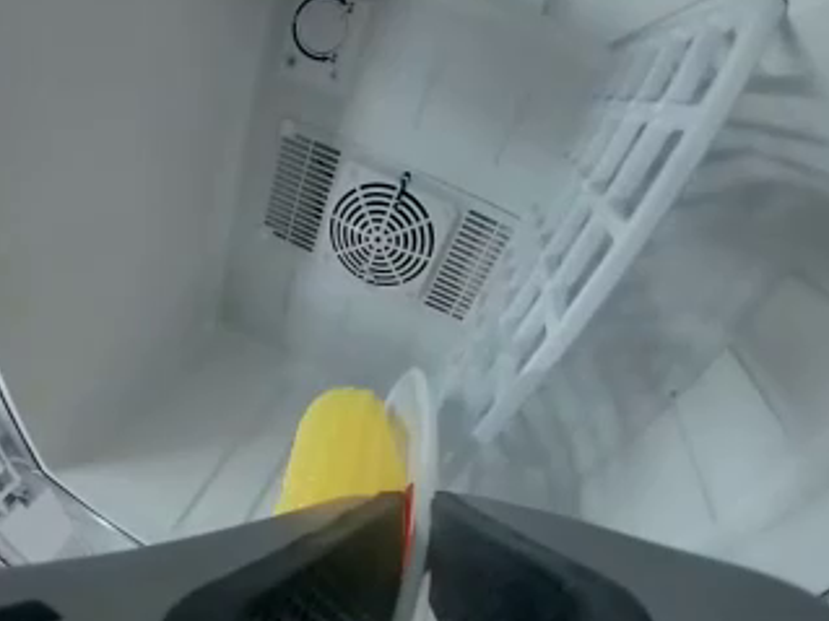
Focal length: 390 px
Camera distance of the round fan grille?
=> 29.0cm
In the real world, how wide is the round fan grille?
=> 8.4cm
